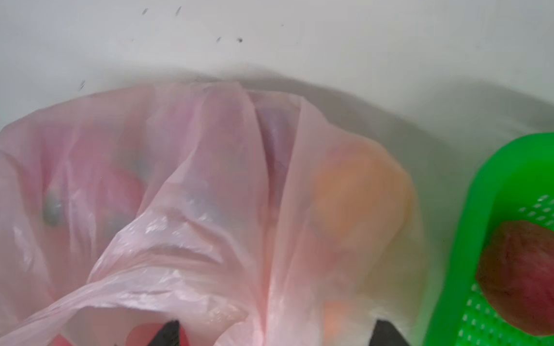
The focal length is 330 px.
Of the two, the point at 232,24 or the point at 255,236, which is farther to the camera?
the point at 232,24

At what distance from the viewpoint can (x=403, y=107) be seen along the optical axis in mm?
325

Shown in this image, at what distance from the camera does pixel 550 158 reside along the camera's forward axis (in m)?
0.21

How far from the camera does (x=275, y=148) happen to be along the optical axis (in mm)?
230

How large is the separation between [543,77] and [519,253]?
7.92 inches

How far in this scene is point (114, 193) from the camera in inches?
8.68

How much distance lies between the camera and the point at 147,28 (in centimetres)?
36.8

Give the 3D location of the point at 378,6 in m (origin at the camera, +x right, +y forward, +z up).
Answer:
(0.115, 0.358, 0.177)

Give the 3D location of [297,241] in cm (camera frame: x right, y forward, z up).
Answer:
(1.2, 19.7, -3.8)

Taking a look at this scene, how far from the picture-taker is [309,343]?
0.18 meters

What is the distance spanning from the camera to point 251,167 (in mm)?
214

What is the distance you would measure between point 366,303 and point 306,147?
99mm

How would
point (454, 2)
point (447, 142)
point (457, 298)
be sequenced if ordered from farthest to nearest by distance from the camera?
point (454, 2) > point (447, 142) > point (457, 298)

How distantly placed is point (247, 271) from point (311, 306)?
1.56 inches

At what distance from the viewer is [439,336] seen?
0.615ft

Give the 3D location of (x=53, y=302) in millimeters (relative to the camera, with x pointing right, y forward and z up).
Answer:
(-121, 179, -65)

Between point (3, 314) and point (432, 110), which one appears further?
point (432, 110)

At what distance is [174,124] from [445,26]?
11.91 inches

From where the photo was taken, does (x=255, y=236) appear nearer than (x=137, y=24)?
Yes

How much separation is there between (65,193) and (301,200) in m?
0.16

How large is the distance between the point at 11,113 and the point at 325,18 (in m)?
0.36

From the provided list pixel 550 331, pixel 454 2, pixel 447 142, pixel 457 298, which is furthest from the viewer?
pixel 454 2

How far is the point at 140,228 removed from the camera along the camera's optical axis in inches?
7.11
